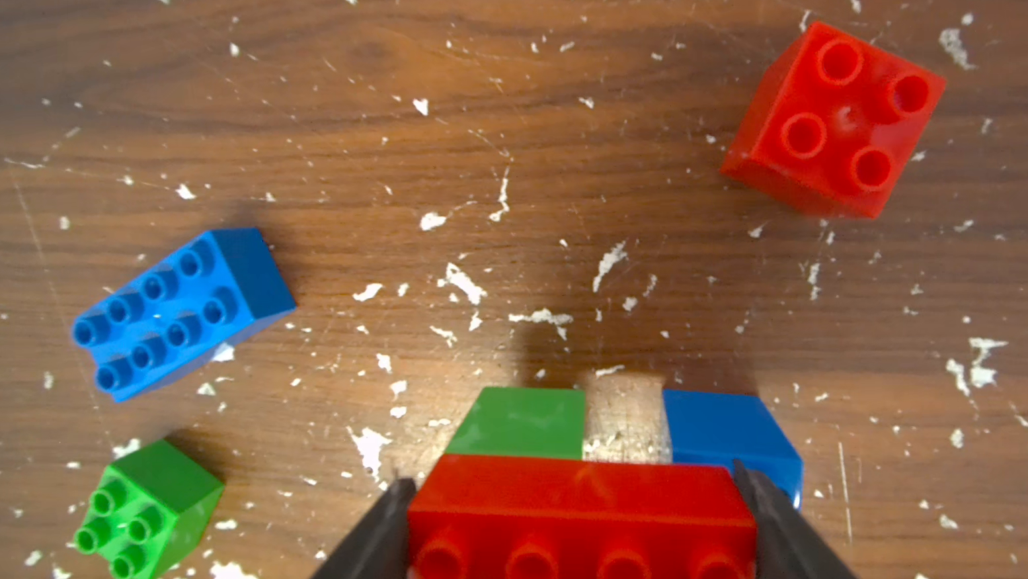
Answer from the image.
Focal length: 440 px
Does a 0.02 meters opening suffice to grasp the green square brick at (153, 502) across its width? No
